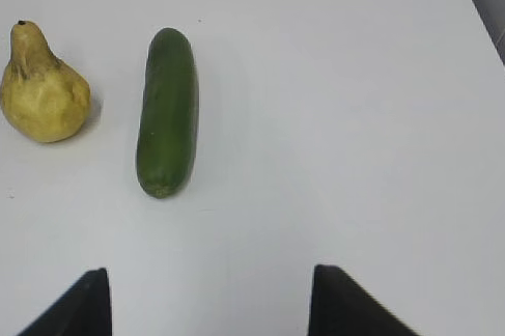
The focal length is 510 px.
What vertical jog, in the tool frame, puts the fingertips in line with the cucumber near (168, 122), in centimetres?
3.6 centimetres down.

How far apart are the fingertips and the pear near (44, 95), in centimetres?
30.9 centimetres.

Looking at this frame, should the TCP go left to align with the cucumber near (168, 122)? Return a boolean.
True

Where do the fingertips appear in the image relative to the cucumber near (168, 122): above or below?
Below.

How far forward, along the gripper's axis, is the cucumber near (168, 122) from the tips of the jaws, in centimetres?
27.8 centimetres.

